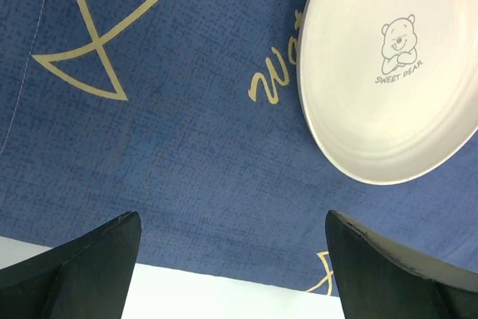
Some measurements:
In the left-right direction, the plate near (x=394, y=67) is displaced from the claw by 5 inches to the right.
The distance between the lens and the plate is 9 inches.
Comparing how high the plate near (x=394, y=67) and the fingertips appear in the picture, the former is higher.
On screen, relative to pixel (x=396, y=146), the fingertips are lower.
